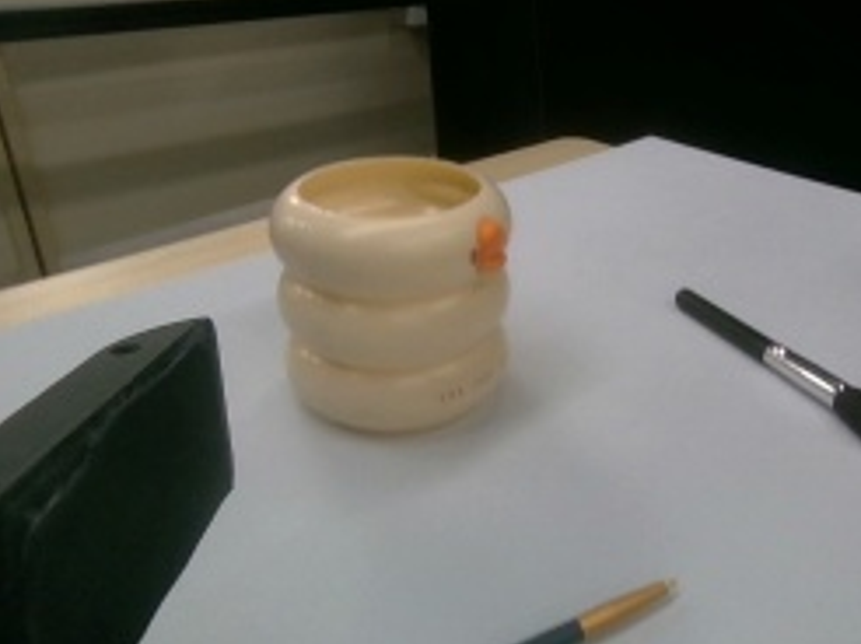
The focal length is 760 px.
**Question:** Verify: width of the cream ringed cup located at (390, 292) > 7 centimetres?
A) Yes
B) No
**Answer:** A)

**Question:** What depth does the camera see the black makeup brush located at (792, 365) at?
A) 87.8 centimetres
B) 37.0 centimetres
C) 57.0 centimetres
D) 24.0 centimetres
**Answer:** B)

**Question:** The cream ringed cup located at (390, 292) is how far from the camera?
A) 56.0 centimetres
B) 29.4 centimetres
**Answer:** B)

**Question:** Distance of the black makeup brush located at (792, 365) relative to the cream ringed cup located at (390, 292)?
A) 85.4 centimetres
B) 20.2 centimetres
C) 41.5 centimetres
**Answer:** B)

